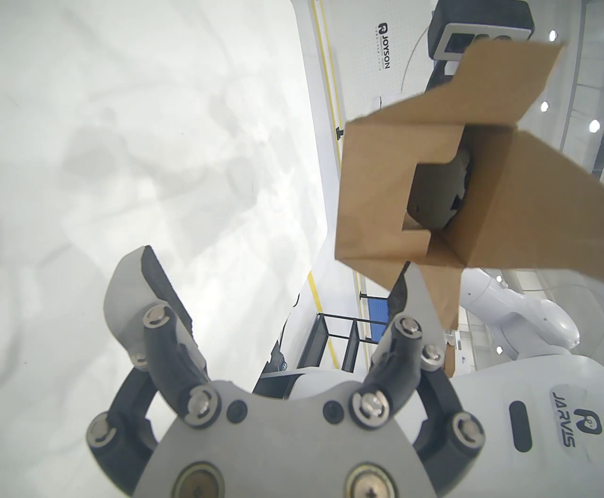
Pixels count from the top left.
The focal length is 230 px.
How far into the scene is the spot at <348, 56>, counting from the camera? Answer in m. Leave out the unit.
2.240

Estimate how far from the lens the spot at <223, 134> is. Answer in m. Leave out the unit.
0.303

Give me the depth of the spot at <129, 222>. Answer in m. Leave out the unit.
0.201

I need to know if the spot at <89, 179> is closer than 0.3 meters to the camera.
yes

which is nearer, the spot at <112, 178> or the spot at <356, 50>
spot at <112, 178>

